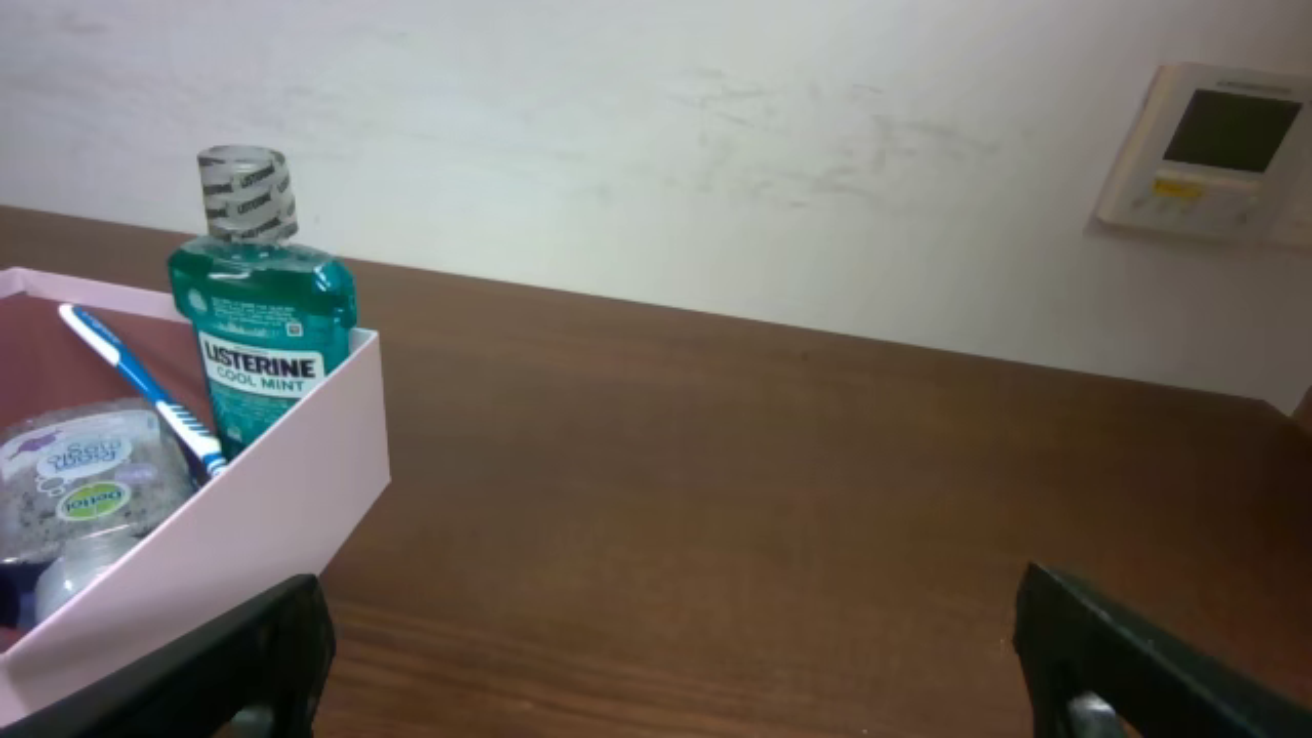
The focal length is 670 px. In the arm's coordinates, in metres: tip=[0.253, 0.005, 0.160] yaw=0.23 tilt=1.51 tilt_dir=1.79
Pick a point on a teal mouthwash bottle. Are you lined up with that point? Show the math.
Teal mouthwash bottle: pixel (261, 288)
Spot straight below the gripper: below the picture
Gap right in the picture ≈ -0.160 m
Gap up in the picture ≈ 0.191 m
Picture right, in the arm's axes = (cos(yaw), sin(yaw)) = (cos(0.23), sin(0.23)) = (0.974, 0.228)
Picture up, in the arm's axes = (-sin(yaw), cos(yaw)) = (-0.228, 0.974)
Move = gap right * picture right + gap up * picture up = -0.160 * (0.974, 0.228) + 0.191 * (-0.228, 0.974) = (-0.199, 0.150) m
New position = tip + move = (0.253, 0.005) + (-0.199, 0.150) = (0.054, 0.155) m
Length of the move = sqrt((-0.199)^2 + 0.150^2) = 0.249 m
Lined up (within 0.02 m)? 0.249 >= 0.02, so no
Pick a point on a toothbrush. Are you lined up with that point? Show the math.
Toothbrush: pixel (89, 329)
Spot straight below the gripper: below the picture
Gap right in the picture ≈ -0.270 m
Gap up in the picture ≈ 0.228 m
Picture right, in the arm's axes = (cos(yaw), sin(yaw)) = (cos(0.23), sin(0.23)) = (0.974, 0.228)
Picture up, in the arm's axes = (-sin(yaw), cos(yaw)) = (-0.228, 0.974)
Move = gap right * picture right + gap up * picture up = -0.270 * (0.974, 0.228) + 0.228 * (-0.228, 0.974) = (-0.315, 0.161) m
New position = tip + move = (0.253, 0.005) + (-0.315, 0.161) = (-0.062, 0.166) m
Length of the move = sqrt((-0.315)^2 + 0.161^2) = 0.354 m
Lined up (within 0.02 m)? 0.354 >= 0.02, so no
